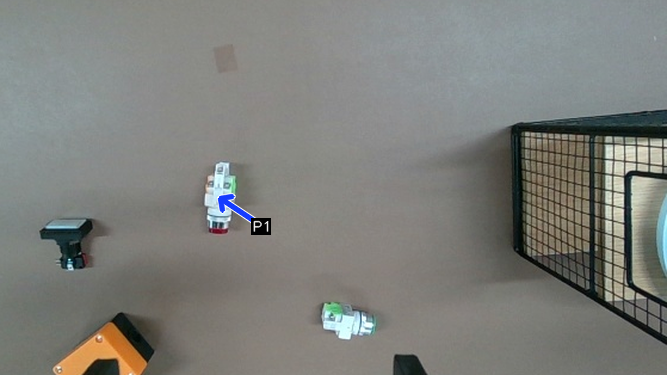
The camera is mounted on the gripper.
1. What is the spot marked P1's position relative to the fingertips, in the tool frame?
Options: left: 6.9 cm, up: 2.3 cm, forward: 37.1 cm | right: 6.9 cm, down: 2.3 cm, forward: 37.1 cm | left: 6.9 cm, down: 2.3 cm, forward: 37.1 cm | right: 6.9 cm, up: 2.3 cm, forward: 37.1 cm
left: 6.9 cm, up: 2.3 cm, forward: 37.1 cm
